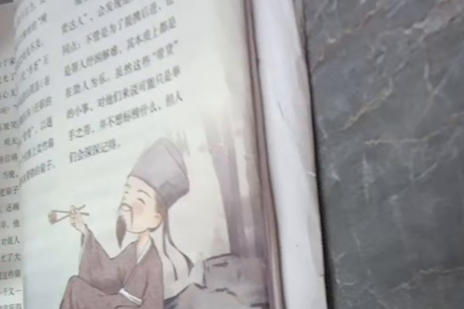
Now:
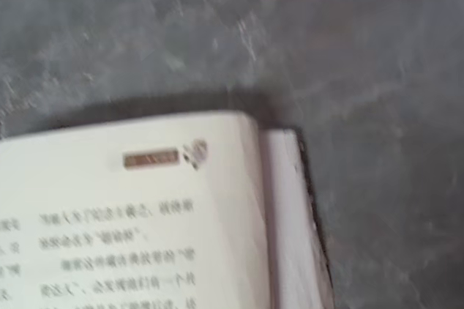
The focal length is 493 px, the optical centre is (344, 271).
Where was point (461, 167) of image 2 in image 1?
out of view
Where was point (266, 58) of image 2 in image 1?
out of view
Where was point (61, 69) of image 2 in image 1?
out of view
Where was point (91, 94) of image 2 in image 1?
out of view
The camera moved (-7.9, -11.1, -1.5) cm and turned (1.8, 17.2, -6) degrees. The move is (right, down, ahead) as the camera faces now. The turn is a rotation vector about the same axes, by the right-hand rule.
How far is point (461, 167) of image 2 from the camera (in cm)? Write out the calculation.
Same point in image 1: out of view, so can't triangulate
Depth by eye ≈ 18.1 cm
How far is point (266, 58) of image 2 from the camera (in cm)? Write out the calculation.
Same point in image 1: out of view, so can't triangulate
Depth by eye ≈ 21.2 cm
